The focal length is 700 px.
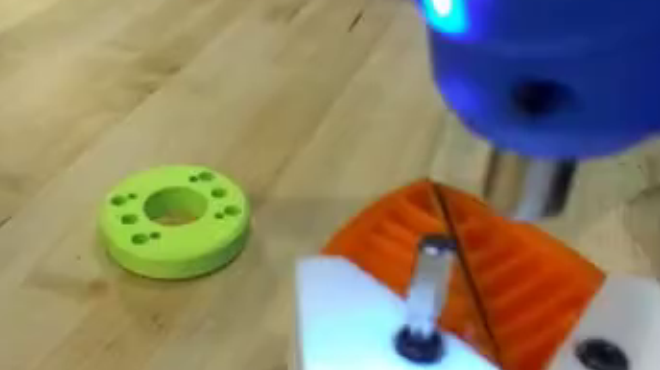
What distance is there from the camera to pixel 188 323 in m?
0.365

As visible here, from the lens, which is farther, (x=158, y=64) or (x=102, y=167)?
(x=158, y=64)

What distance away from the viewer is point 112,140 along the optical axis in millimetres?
494

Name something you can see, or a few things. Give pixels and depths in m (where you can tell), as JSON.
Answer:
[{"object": "flat green disc", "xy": [173, 219], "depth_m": 0.424}, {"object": "screw", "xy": [417, 342]}]

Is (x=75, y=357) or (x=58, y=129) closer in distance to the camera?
(x=75, y=357)

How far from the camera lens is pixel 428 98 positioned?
22.57 inches

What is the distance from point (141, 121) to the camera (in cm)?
51.5

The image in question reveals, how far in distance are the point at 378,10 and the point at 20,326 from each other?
1.598ft

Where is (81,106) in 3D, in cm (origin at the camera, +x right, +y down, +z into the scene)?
(-19.3, -6.1, 52.7)

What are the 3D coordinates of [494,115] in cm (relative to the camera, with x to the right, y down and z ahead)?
(1.8, -0.8, 8.0)

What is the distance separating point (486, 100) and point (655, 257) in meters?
0.408

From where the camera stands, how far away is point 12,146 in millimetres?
479

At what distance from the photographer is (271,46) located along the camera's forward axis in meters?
0.630

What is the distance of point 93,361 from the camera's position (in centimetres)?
34.0

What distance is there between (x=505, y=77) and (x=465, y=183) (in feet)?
1.367

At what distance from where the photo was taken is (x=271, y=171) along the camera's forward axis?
1.569 ft

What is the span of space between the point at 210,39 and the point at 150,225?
29.0 cm
